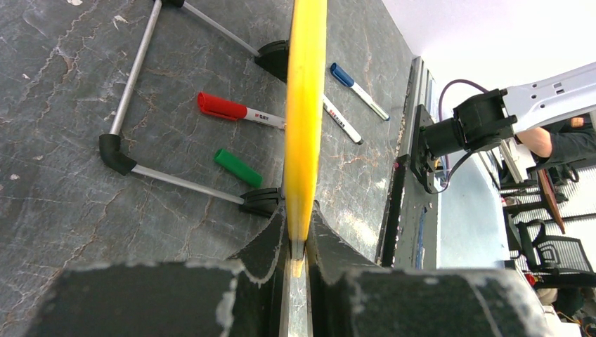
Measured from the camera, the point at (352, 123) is 0.409 m away.
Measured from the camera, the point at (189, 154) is 0.217 m away.
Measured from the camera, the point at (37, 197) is 0.149 m away.
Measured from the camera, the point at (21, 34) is 0.164 m away.
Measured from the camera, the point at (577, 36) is 0.651 m away.
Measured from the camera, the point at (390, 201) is 0.442 m away.
